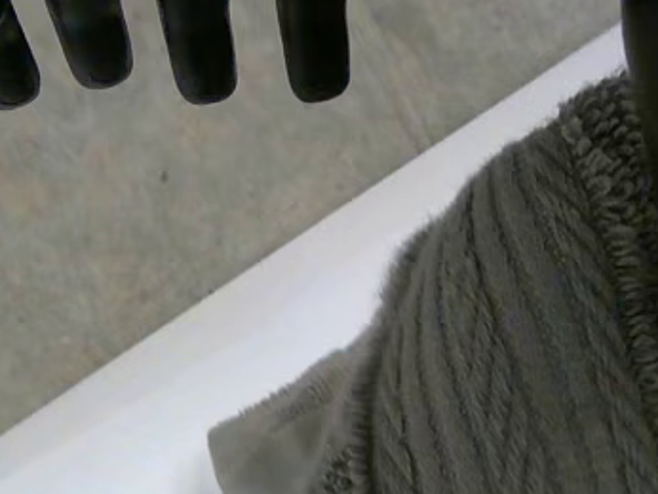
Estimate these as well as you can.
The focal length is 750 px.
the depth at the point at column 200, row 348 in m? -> 0.493m.
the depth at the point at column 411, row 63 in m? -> 0.653m.
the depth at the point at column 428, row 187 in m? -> 0.554m.
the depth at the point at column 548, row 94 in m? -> 0.617m.
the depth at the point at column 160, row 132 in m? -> 0.596m.
